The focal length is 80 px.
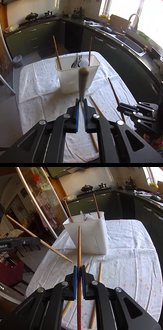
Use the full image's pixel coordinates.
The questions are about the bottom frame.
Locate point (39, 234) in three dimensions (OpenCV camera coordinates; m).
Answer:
(-1.028, -0.344, 1.711)

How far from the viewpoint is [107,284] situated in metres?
0.217

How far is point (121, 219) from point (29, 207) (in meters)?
3.162

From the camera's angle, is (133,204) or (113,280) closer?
(113,280)

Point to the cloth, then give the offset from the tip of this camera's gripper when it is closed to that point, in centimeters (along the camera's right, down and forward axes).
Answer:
(135, 267), offset (19.2, 2.6, 8.6)

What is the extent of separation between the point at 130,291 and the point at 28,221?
256.1cm

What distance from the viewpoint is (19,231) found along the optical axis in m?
1.476

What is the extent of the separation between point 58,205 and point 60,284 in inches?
71.78

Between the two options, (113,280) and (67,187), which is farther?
(67,187)

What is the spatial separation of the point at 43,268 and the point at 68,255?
16.6 centimetres

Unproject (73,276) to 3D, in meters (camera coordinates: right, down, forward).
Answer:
(-0.010, 0.035, 0.094)

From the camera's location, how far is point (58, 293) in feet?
0.208

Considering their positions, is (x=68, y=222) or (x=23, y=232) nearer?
(x=68, y=222)

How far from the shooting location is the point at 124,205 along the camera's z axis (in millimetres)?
1071

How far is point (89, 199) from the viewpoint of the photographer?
1.510 metres

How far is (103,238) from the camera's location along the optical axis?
0.244m

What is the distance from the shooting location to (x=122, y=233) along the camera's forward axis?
0.354 meters

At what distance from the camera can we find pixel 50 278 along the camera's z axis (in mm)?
307
